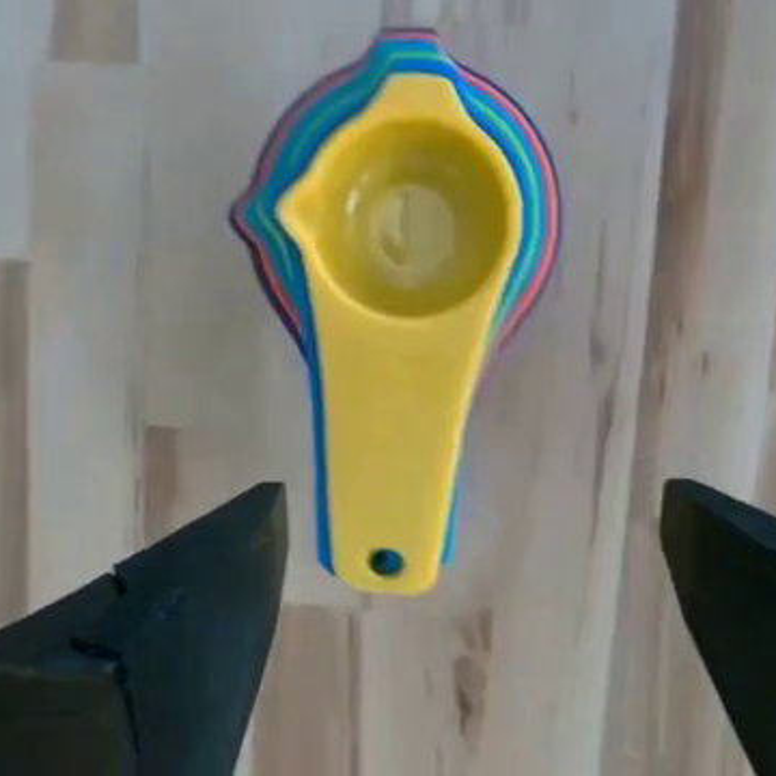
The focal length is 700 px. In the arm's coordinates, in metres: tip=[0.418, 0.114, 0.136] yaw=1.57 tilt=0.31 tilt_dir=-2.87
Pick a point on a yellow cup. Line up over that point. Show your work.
Yellow cup: pixel (402, 216)
Where the gripper would land: (477, 417)
Gap right in the image ≈ -0.021 m
Gap up in the image ≈ 0.058 m
Image right, in the arm's axes = (cos(yaw), sin(yaw)) = (cos(1.57), sin(1.57)) = (0.001, 1.000)
Image up, in the arm's axes = (-sin(yaw), cos(yaw)) = (-1.000, 0.001)
Move = gap right · image right + gap up · image up = -0.021 · (0.001, 1.000) + 0.058 · (-1.000, 0.001) = (-0.058, -0.021) m
Goal = tip + move = (0.418, 0.114) + (-0.058, -0.021) = (0.360, 0.093) m
Distance to move = √((-0.058)² + (-0.021)²) = 0.062 m
Lined up already (within 0.02 m)? 0.062 ≥ 0.02, so no
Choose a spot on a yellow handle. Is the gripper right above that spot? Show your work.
Yellow handle: pixel (386, 486)
Where the gripper would land: (477, 417)
Gap right in the image ≈ -0.024 m
Gap up in the image ≈ -0.012 m
Image right, in the arm's axes = (cos(yaw), sin(yaw)) = (cos(1.57), sin(1.57)) = (0.001, 1.000)
Image up, in the arm's axes = (-sin(yaw), cos(yaw)) = (-1.000, 0.001)
Move = gap right · image right + gap up · image up = -0.024 · (0.001, 1.000) + (-0.012) · (-1.000, 0.001) = (0.012, -0.024) m
Goal = tip + move = (0.418, 0.114) + (0.012, -0.024) = (0.430, 0.090) m
Distance to move = √(0.012² + (-0.024)²) = 0.027 m
Lined up (within 0.02 m)? 0.027 ≥ 0.02, so no
